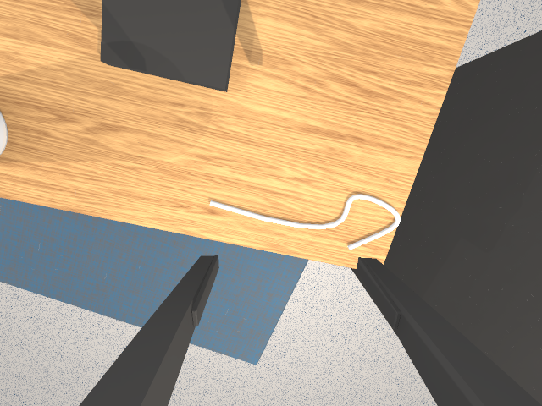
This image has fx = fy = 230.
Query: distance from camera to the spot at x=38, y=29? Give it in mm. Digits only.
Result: 191
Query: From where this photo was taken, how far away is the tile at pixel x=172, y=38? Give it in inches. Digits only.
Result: 7.3
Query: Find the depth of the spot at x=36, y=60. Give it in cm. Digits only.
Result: 19.7
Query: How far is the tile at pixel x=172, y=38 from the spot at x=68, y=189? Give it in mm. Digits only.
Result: 171
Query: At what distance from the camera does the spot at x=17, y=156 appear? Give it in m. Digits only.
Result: 0.215
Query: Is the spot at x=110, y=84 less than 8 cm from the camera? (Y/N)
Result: N
